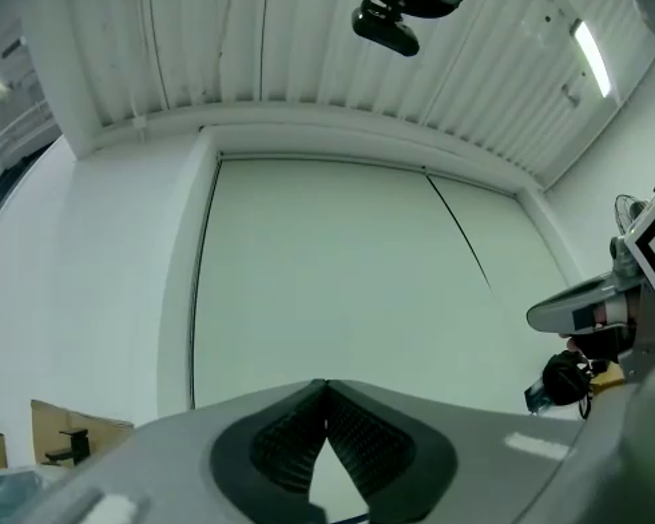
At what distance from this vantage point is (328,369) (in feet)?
2.40

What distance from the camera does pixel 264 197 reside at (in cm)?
116.3

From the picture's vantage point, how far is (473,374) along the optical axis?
81.9cm

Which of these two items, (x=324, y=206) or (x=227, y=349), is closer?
(x=227, y=349)

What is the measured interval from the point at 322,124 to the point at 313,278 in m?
1.20

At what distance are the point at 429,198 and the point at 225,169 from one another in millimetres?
1542

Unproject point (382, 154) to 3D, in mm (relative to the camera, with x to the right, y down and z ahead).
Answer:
(471, -922, 1613)

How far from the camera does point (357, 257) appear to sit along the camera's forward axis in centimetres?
105.0

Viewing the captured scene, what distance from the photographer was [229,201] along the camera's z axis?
1.10 metres

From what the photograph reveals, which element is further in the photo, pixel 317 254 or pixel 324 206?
pixel 324 206

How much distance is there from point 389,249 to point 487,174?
191.9cm

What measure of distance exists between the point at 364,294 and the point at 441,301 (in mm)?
462

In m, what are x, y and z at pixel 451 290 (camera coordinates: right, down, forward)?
(0.721, 0.155, 1.067)

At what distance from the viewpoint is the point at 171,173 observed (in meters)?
0.89

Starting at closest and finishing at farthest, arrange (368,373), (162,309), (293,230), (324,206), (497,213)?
(162,309) < (368,373) < (293,230) < (324,206) < (497,213)

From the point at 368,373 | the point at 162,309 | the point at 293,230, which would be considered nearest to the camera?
the point at 162,309

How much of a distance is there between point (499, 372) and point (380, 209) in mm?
1236

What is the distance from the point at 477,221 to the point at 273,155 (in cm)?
175.5

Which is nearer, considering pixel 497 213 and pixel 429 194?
pixel 429 194

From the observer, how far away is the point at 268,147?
1.38 metres

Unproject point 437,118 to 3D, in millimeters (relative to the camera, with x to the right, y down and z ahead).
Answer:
(1066, -1419, 1642)

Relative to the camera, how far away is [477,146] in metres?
1.92

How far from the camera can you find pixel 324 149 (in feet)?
4.90
